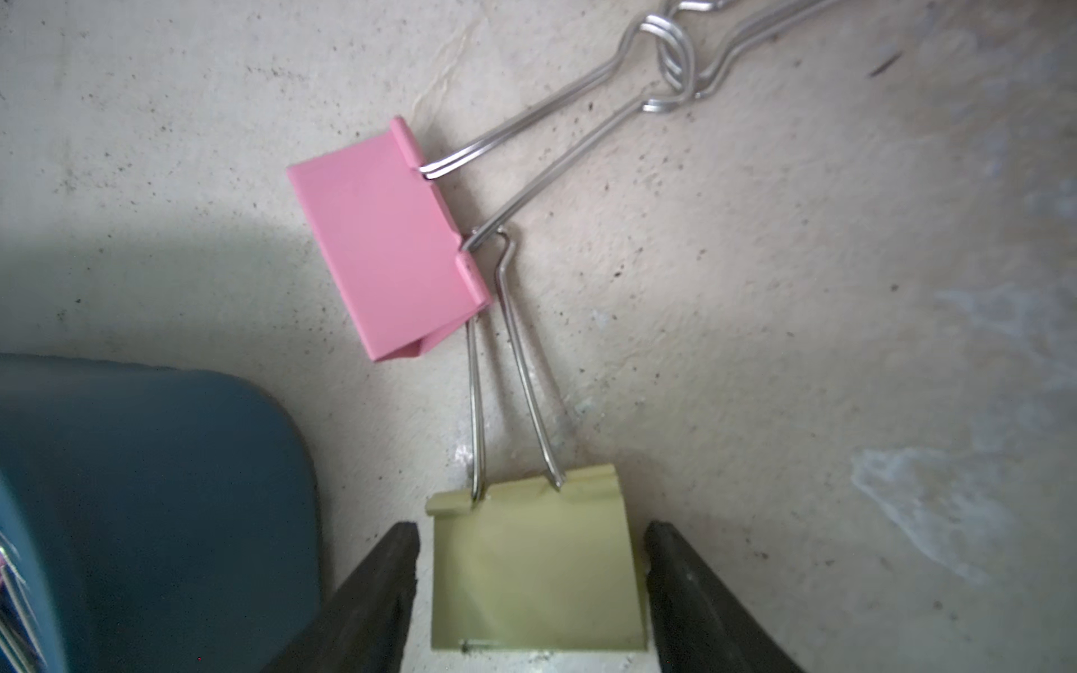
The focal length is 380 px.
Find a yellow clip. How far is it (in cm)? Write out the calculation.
Pixel: (536, 576)
Endpoints: (433, 565), (638, 557)
Size in pixels = √((638 − 433)² + (565 − 557)²) = 205 px
Physical size ≈ 5.0 cm
Depth = focal length × physical size / size in pixels = 380 × 5.0 / 205 = 9.3 cm
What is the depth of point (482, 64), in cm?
10.3
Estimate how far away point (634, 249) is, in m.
0.095
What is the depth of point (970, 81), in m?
0.076
